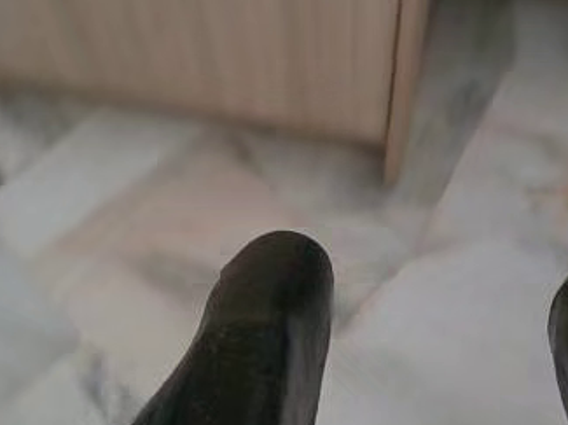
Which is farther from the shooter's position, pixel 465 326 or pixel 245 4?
pixel 465 326

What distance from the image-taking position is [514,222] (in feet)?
2.772

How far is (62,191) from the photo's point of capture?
90.4 cm

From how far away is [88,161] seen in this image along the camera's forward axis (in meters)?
0.925

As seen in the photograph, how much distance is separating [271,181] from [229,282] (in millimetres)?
805

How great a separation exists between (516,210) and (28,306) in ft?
1.878

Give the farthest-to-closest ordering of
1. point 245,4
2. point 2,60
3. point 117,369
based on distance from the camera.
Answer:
1. point 2,60
2. point 117,369
3. point 245,4

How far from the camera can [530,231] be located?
2.748 ft

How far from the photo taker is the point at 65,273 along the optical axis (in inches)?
33.36

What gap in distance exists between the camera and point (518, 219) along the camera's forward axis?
0.848m

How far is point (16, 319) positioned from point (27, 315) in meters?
0.011

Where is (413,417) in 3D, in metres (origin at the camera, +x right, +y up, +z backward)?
(0.133, -0.214, -0.724)

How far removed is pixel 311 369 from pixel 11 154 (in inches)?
35.98

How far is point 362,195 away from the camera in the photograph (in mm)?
877

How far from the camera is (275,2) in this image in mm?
680

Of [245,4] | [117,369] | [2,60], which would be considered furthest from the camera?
[2,60]

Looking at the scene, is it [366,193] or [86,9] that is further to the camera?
[366,193]

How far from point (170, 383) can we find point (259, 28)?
0.673 m

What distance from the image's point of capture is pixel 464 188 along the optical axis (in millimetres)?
875

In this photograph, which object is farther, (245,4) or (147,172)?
(147,172)

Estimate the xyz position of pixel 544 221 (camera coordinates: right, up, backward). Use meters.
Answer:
(0.317, -0.011, -0.844)

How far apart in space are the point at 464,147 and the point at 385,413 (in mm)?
366

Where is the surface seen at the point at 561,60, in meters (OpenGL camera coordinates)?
(0.393, 0.217, -0.986)
